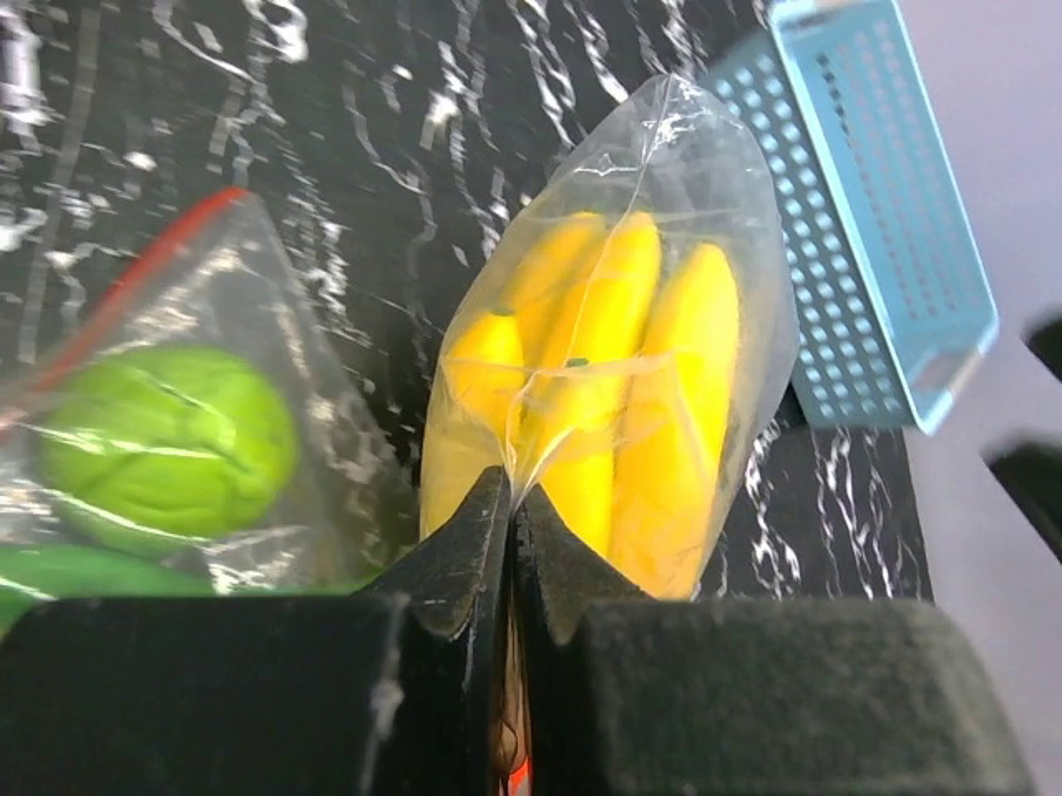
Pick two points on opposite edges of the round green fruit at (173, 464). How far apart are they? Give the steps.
Actual size ≈ 6.0 cm
Edges: (135, 349), (199, 539)
Size in pixels = √((199 − 135)² + (539 − 349)²) = 200 px
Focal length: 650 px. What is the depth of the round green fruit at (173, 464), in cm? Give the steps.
Depth = focal length × actual size / size in pixels = 650 × 6.0 / 200 = 19.5 cm
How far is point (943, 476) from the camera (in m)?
0.619
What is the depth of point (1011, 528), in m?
0.580
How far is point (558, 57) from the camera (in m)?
0.390
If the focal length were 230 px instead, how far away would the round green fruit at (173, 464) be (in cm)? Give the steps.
Depth = focal length × actual size / size in pixels = 230 × 6.0 / 200 = 6.9 cm
